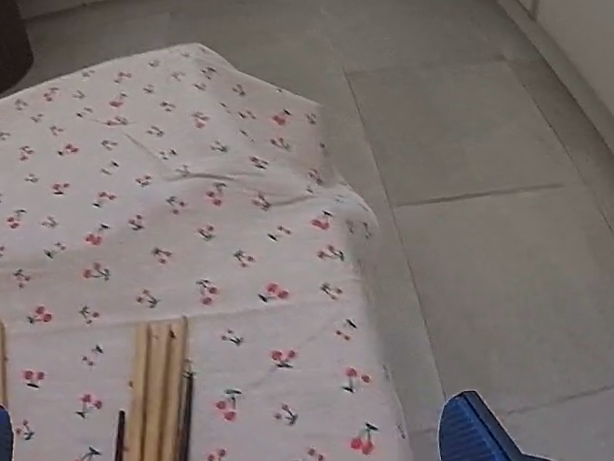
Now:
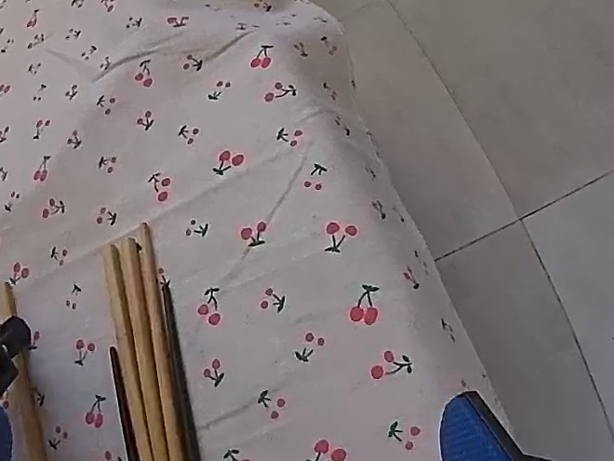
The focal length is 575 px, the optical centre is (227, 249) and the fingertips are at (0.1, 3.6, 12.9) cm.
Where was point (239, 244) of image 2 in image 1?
[268, 362]
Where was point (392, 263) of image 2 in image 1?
[391, 413]
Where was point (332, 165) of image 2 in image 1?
[361, 325]
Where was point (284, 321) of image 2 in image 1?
[292, 434]
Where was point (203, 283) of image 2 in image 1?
[226, 383]
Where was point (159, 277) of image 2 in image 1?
[185, 366]
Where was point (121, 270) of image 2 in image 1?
[151, 348]
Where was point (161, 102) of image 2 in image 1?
[225, 223]
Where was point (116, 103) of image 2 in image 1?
[185, 208]
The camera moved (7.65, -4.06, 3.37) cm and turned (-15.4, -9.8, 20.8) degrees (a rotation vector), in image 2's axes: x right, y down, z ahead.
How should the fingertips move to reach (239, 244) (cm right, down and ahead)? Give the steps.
In image 1: (268, 362)
Lens distortion: small
With the camera's turn undone = (268, 362) rotated by (15.4, 9.8, -20.8) degrees = (377, 170)
Parallax in x = 377 - 239 = 138 px
Pixels from centre = 377 - 227 = 150 px
Depth = (focal length * move right - pixels from centre * move ahead) / parallax = (575 * 7.65 - 150 * 3.37) / 138 = (4398.75 - 505.5) / 138 = 3893.25 / 138 = 28.2 cm
Right of the camera = (x - centre x) * depth / focal length = (239 - 227) * 28.2 / 575 = 0.6 cm
Down from the camera = (y - centre y) * depth / focal length = (244 - 249) * 28.2 / 575 = -0.2 cm
Offset = (right, down, depth) - fingertips = (0.6, -0.2, 28.2) - (0.1, 3.6, 12.9) = (0.5, -3.8, 15.3) cm
Between the fingers? no
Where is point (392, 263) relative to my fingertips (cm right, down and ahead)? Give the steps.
In image 1: (391, 413)
Lens distortion: too large to triangulate
Estimated depth ≈ 25.0 cm
Right of the camera ≈ 7.4 cm
Down from the camera ≈ 0.6 cm
Offset = (right, down, depth) - fingertips = (7.4, 0.6, 25.0) - (0.1, 3.6, 12.9) = (7.3, -3.0, 12.1) cm
Between the fingers? no
